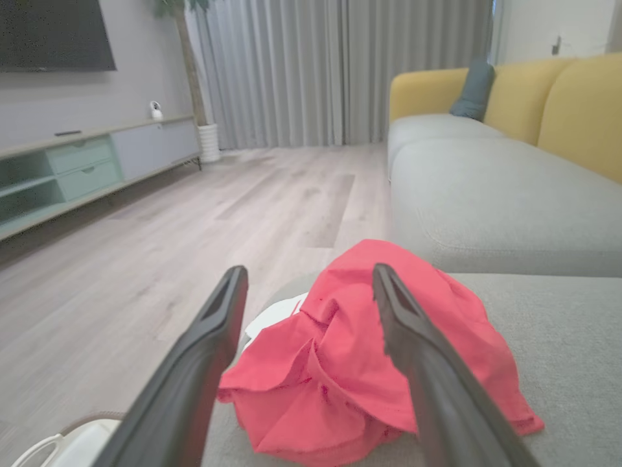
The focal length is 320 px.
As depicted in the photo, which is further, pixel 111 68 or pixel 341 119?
pixel 341 119

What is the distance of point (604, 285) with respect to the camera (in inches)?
15.58

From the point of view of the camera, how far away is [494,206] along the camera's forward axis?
674 mm

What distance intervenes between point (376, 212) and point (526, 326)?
4.517 ft

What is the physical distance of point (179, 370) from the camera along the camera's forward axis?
6.7 cm

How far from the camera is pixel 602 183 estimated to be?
0.78m

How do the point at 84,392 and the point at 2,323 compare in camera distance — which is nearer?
the point at 84,392

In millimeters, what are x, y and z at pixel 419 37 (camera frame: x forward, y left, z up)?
(3154, -1067, 1923)

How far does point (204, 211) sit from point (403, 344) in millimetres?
1970

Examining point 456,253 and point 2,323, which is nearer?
point 456,253

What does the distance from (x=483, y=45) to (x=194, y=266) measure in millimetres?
3384

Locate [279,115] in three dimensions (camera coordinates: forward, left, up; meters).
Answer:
(3.717, 0.363, 1.369)

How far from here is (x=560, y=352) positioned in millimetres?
289

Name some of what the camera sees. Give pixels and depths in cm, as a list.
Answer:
- low cabinet (21,181): 155.0 cm
- garment (320,363): 22.9 cm
- wooden floor (151,246): 150.3 cm

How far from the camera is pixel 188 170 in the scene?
3033 mm

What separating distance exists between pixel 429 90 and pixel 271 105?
185.6 cm

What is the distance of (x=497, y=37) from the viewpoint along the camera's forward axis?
2.82m

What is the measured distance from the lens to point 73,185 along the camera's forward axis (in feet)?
5.69
